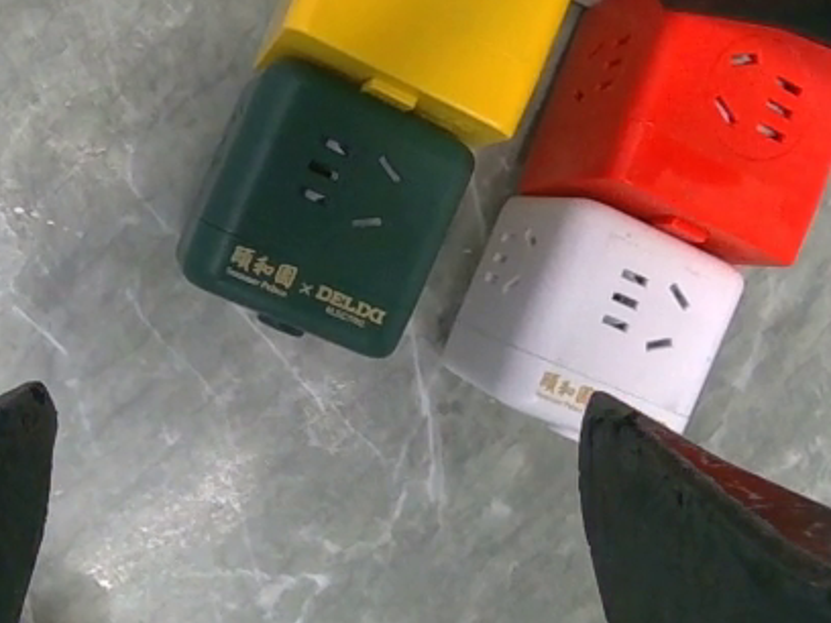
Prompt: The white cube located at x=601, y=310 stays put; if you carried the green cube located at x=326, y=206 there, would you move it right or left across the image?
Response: Right

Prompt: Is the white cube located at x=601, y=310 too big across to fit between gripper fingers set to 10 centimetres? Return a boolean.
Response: False

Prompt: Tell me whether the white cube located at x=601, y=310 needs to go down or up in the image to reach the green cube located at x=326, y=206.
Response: Up

